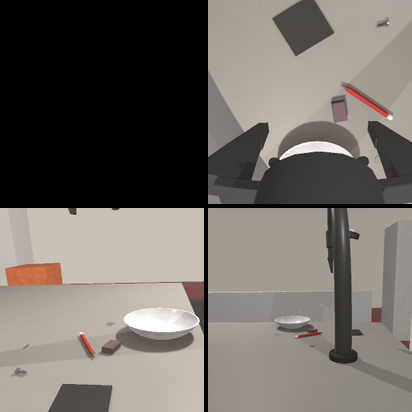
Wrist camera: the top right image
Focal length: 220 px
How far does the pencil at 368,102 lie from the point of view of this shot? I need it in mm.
Somewhere near 418 mm.
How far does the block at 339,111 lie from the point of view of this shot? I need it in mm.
Somewhere near 418 mm.
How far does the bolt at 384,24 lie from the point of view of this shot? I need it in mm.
Somewhere near 369 mm.
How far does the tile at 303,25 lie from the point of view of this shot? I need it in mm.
Somewhere near 374 mm.
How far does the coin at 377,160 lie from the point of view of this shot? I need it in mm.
Somewhere near 473 mm.
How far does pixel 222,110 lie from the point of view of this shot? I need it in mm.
Somewhere near 983 mm.
